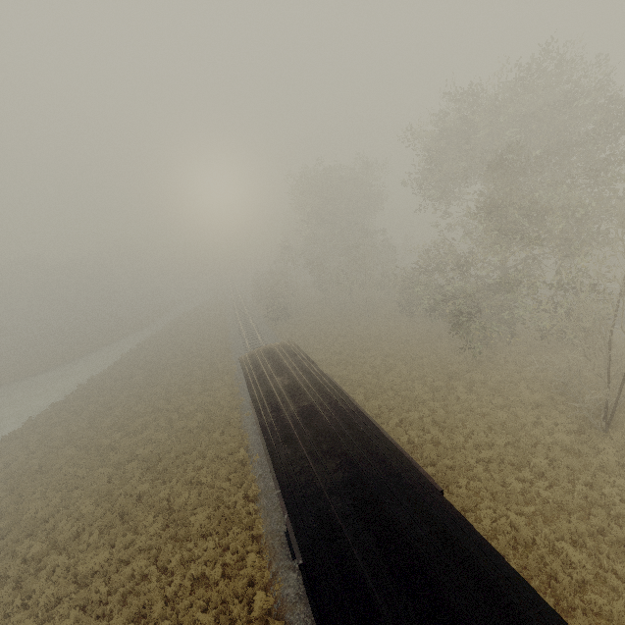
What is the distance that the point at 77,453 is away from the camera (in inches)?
859

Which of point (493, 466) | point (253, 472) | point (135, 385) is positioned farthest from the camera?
point (135, 385)

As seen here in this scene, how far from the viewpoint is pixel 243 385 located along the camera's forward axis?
26.3m

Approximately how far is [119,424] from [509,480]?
25.7m

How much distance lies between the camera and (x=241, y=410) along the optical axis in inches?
892

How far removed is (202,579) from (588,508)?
14.9m

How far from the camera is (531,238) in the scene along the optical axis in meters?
16.1

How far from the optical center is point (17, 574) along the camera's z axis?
1381cm

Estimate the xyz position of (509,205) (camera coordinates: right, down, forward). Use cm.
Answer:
(1029, -556, 1638)

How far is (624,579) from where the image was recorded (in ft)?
30.9

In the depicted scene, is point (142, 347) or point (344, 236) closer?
point (344, 236)

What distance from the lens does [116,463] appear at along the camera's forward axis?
20.1m

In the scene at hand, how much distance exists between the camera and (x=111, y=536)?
565 inches

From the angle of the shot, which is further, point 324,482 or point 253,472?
point 253,472

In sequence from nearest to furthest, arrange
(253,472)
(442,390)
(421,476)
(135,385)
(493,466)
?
1. (421,476)
2. (493,466)
3. (253,472)
4. (442,390)
5. (135,385)

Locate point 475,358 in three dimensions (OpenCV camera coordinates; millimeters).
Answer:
(12009, 3410, 23110)

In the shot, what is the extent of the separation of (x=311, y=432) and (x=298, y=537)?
3.35 meters

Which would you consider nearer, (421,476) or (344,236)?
(421,476)

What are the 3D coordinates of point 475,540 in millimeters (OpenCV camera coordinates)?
(3217, 4493, 6183)

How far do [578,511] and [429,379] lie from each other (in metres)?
10.4
